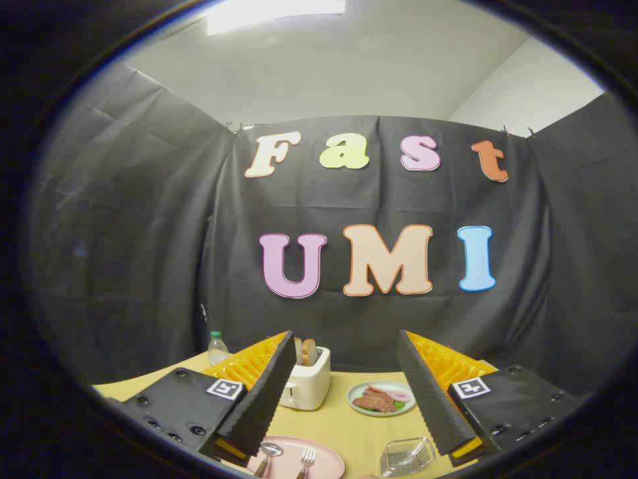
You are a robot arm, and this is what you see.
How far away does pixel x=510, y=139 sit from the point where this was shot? Somewhere near 67.4 centimetres.
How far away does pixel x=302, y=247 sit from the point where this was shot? Somewhere near 88.2 centimetres.
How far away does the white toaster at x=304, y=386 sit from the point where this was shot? Somewhere near 39.5 centimetres.
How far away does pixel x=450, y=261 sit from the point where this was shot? Somewhere near 71.6 centimetres.
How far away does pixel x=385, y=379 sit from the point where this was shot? Somewhere near 55.3 centimetres.
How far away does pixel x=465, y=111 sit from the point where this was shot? Somewhere near 121.1 centimetres.
